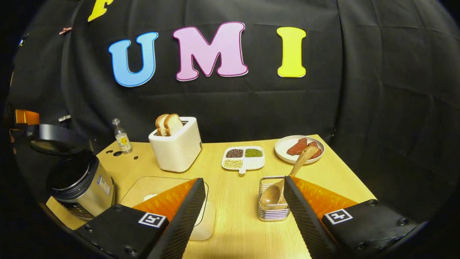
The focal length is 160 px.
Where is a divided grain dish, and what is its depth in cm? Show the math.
Location: (244, 158)
Edges: (221, 160), (265, 159)
Size in the image = sqrt((265 - 221)^2 + (160 - 159)^2) = 44 px
Physical size ≈ 16.4 cm
Distance = focal length * physical size / size in the image = 160 * 16.4 / 44 = 59.6 cm
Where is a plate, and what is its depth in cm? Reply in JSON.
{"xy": [282, 148], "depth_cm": 62.8}
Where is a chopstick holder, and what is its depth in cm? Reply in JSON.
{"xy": [273, 215], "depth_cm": 28.6}
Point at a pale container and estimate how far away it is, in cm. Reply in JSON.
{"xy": [206, 218], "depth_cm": 29.1}
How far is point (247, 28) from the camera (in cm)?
72.8
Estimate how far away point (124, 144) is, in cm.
60.7
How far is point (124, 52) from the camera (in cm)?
64.7
